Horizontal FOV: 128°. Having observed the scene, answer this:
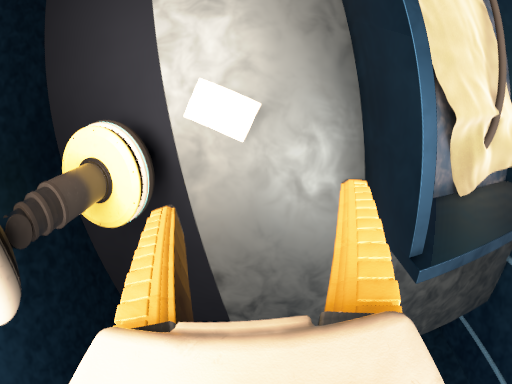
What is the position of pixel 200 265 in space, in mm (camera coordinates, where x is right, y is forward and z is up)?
(-315, 1235, -418)

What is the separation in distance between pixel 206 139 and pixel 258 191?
0.128 metres

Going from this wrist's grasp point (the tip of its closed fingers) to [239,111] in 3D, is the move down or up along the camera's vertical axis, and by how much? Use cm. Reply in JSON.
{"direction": "up", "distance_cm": 14.1}

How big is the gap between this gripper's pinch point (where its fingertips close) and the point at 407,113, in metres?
0.211

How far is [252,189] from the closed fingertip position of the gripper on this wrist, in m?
0.239

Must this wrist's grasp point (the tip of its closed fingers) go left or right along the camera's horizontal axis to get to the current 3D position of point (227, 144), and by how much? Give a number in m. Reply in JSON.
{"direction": "left", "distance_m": 0.050}

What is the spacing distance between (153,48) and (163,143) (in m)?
0.461

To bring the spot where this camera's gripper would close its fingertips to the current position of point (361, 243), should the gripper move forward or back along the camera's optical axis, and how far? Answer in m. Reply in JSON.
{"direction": "back", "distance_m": 0.084}

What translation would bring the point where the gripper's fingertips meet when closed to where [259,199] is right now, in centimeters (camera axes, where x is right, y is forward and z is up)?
(0.4, 24.4, -0.1)

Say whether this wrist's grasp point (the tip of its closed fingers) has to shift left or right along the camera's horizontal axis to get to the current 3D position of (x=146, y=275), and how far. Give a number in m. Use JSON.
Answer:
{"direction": "left", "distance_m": 0.048}

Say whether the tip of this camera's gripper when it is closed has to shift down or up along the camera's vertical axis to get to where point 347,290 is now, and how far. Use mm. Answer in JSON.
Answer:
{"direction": "down", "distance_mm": 18}

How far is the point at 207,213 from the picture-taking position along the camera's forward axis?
425mm

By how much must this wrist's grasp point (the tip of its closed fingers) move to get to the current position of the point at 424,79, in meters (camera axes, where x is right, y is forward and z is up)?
(0.177, 0.009, 0.132)

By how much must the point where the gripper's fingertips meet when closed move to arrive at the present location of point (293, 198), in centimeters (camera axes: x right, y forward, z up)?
(6.6, 24.2, 0.1)

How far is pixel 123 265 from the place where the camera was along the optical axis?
4.169ft

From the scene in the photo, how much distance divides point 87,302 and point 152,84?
1.313 m

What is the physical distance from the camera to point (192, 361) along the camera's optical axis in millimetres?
38

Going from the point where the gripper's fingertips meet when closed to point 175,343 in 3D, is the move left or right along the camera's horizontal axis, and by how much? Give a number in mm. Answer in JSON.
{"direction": "left", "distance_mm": 20}

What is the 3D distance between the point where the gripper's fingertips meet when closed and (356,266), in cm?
10.2

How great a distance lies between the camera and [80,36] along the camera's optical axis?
2.551ft
